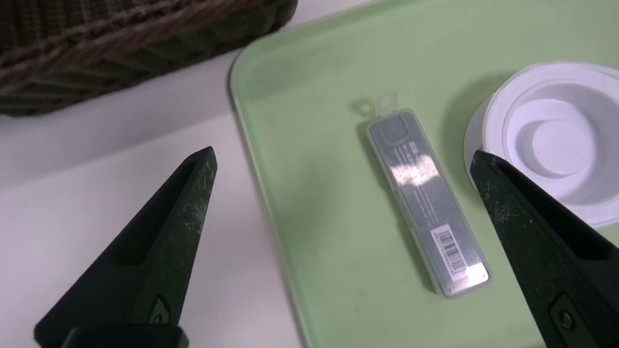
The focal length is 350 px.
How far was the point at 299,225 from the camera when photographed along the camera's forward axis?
0.796ft

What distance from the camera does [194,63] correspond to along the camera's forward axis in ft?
0.89

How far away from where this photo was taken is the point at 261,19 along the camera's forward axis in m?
0.22

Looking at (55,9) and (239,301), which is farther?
(55,9)

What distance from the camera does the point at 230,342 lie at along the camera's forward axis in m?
0.23

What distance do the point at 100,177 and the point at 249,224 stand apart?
0.402 ft

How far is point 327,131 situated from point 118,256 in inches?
7.51

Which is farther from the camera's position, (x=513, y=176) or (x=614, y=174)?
(x=614, y=174)

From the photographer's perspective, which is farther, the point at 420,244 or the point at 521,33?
the point at 521,33

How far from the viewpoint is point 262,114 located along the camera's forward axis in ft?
0.85

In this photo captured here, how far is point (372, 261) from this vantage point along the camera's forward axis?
0.768 ft

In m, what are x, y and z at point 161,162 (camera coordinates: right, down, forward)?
(-0.111, -0.009, 0.262)

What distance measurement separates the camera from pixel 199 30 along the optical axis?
207mm

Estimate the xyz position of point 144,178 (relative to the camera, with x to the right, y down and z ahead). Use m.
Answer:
(-0.124, 0.004, 0.261)

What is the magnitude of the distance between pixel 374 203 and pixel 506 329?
11.6cm

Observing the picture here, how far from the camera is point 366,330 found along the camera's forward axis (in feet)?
0.74

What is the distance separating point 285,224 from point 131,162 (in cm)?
12.9
